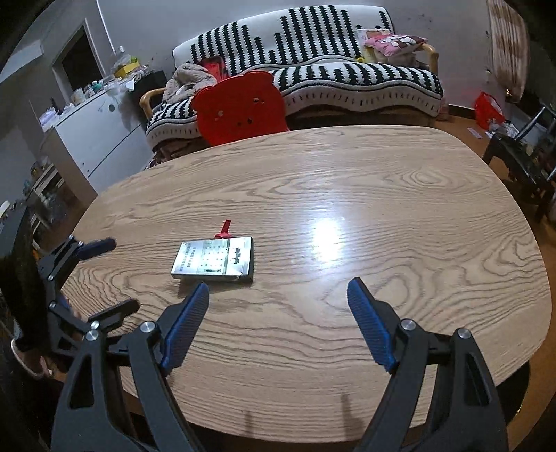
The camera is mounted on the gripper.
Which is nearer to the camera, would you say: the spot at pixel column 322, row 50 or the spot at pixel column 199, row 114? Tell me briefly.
The spot at pixel column 199, row 114 sits closer.
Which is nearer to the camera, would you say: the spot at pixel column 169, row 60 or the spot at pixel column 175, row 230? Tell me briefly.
The spot at pixel column 175, row 230 sits closer.
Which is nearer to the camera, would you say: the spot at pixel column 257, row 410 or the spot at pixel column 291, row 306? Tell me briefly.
The spot at pixel column 257, row 410 sits closer.
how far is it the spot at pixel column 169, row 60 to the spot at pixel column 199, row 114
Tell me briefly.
Roughly 1.320 m in a straight line.
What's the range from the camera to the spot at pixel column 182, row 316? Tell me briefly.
It's about 0.082 m away.
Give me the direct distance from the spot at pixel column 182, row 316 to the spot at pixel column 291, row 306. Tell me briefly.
About 0.148 m.
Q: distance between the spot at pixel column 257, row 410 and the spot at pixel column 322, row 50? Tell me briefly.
Looks like 1.581 m.
